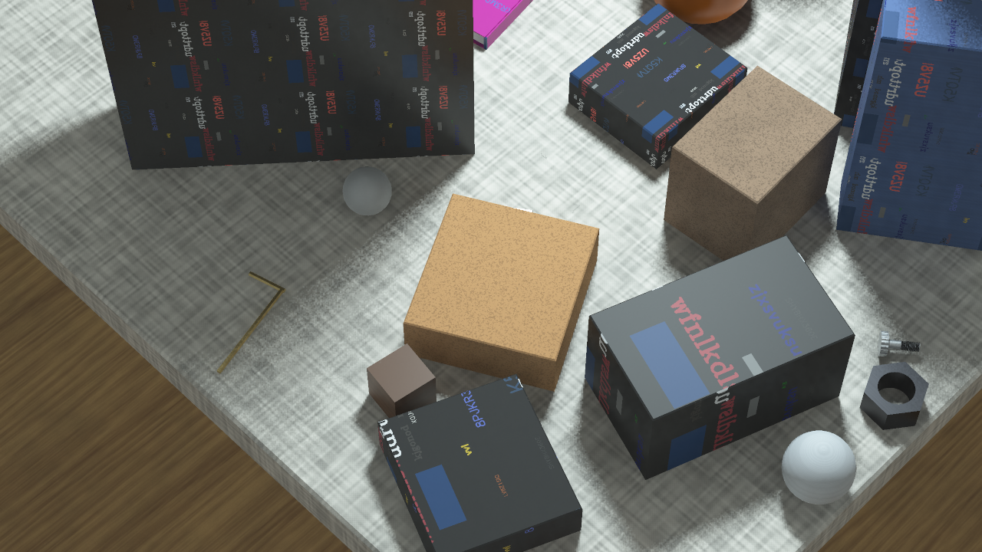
<question>Give me the depth of the box at (654,83). Report lengths in inches. A rough figure will do.</question>
<answer>~50 inches</answer>
<question>Tell me the distance from the viewpoint to the ball at (818,467). Report lengths in inches. A rough figure will do.</question>
<answer>~44 inches</answer>
<question>Give me the depth of the surface at (518,327). Report lengths in inches. A rough figure will do.</question>
<answer>~46 inches</answer>
<question>Tell me if the surface at (501,233) is nearer to the camera than 110 inches. (Y/N)</question>
<answer>Y</answer>
